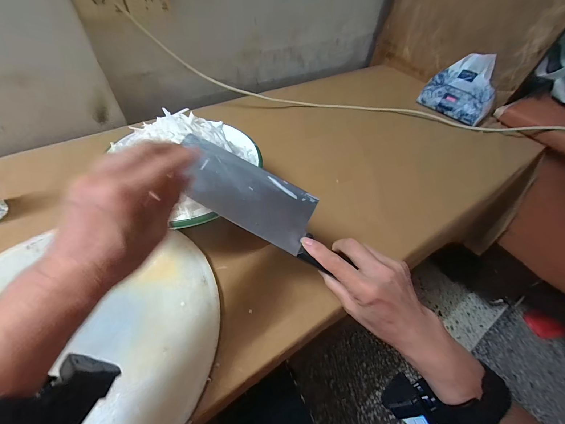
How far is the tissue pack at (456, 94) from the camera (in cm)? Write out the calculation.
Edges: (417, 98), (495, 97)
Physical size: about 22.1 cm
Size in the image = sqrt((495 - 417)^2 + (98 - 97)^2) = 78 px
Focal length: about 250 px
Depth = focal length * physical size / size in the image = 250 * 22.1 / 78 = 70.8 cm
